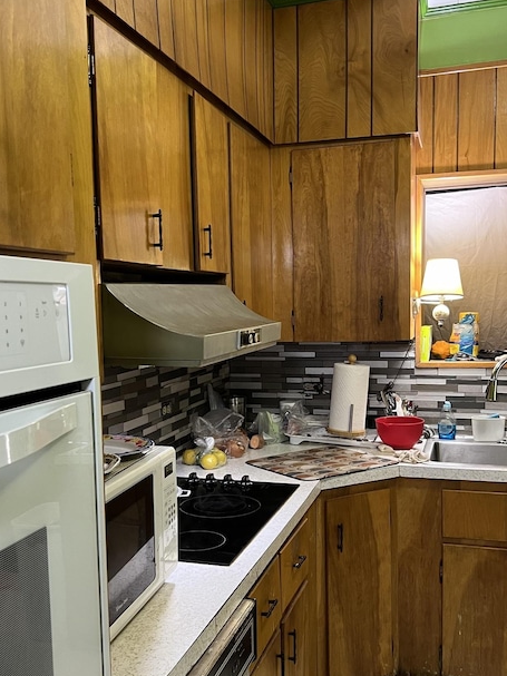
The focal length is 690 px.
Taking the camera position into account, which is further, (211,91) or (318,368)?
(318,368)

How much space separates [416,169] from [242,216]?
1023mm

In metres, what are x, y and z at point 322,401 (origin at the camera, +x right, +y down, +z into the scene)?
(0.32, 0.30, 3.24)

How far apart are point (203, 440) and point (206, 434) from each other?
14 cm

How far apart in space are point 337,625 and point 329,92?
6.85 feet

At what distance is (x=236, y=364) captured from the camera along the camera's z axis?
3.33 metres

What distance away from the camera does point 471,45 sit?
3.11m

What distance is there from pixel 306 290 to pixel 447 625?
1431 mm

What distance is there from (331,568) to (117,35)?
6.12 feet

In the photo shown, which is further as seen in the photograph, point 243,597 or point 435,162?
point 435,162

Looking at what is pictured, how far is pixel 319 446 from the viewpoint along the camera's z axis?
2825mm

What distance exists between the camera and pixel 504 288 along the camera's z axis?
10.4 feet

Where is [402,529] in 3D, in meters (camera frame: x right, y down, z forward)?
(0.56, 0.72, 2.58)

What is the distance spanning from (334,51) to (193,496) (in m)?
1.88

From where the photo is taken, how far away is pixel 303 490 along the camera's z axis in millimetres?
2211

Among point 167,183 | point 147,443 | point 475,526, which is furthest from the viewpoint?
point 475,526

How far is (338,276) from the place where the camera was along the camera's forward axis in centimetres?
293

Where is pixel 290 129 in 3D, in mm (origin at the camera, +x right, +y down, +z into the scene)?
(152, -867, 2909)

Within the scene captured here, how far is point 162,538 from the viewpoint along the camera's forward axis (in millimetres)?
1464

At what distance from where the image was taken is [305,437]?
2914 mm

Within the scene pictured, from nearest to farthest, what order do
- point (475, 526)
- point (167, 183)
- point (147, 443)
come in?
point (147, 443)
point (167, 183)
point (475, 526)

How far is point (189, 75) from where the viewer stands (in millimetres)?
1992

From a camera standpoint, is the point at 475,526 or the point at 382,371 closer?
the point at 475,526
